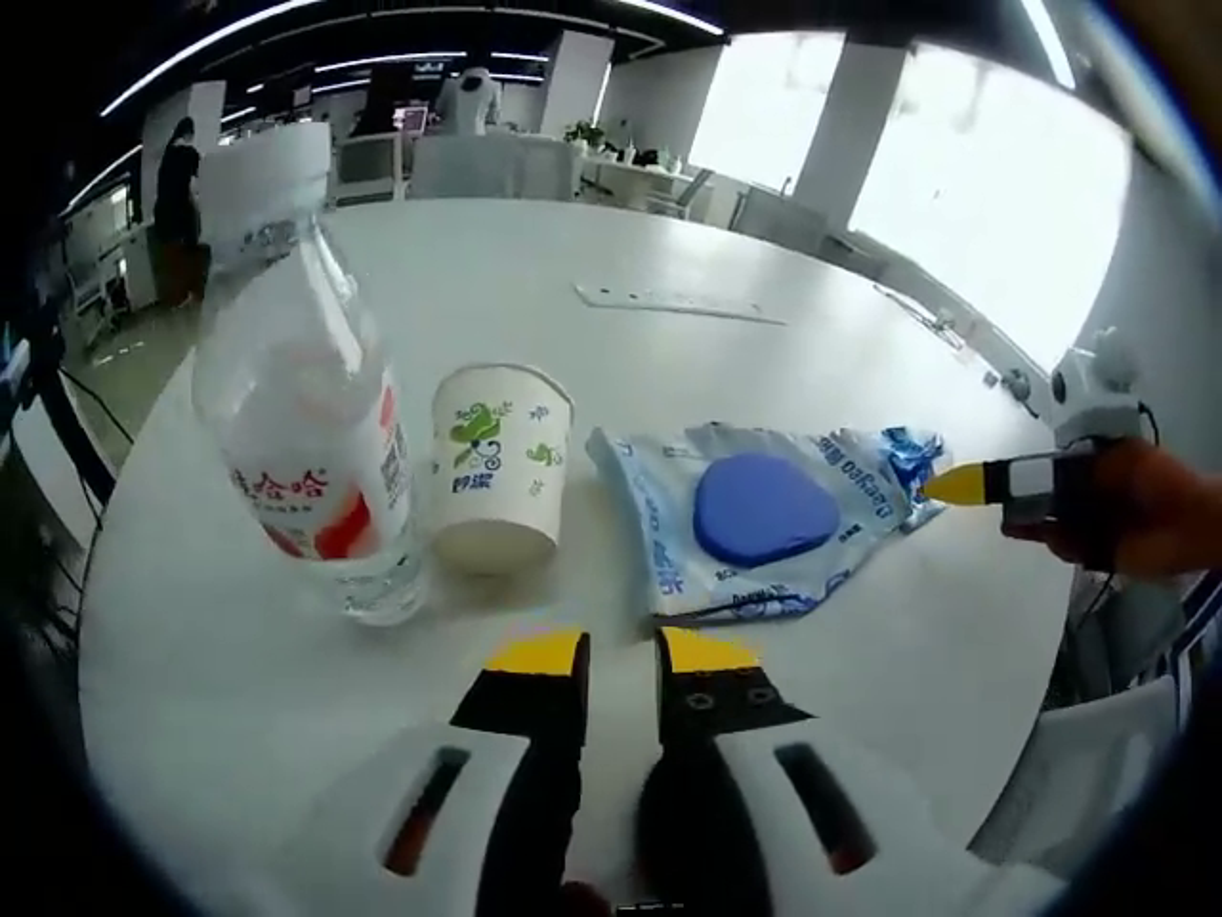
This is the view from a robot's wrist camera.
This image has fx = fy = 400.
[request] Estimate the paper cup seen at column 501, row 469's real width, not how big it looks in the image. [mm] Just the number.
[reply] 57
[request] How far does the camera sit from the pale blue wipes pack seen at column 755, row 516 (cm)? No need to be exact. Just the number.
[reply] 22
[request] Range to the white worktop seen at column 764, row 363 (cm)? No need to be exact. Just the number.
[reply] 39
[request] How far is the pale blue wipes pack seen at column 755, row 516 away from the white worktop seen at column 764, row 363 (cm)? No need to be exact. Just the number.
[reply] 23
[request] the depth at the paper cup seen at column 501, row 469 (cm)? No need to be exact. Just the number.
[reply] 15
